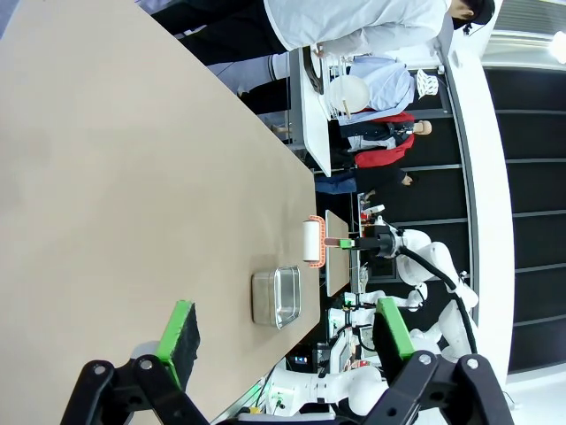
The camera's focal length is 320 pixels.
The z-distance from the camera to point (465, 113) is 4.13 m.
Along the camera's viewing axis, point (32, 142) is 0.21 m out.
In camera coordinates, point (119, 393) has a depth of 0.09 m.
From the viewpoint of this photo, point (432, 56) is 4.51 m away.
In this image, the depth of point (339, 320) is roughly 2.09 m.
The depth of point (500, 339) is 3.62 m.
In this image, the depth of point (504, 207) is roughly 3.83 m.
